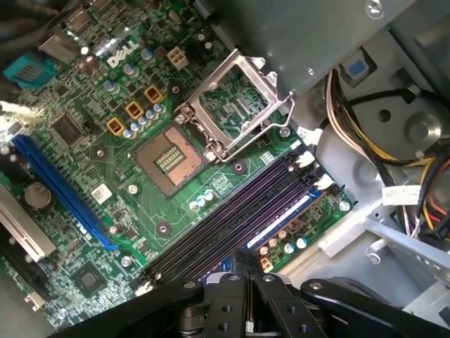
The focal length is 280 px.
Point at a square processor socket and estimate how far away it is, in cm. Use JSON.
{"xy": [167, 158], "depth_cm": 21.0}
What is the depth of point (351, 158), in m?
0.219
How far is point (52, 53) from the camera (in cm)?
19.0
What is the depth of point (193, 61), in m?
0.206
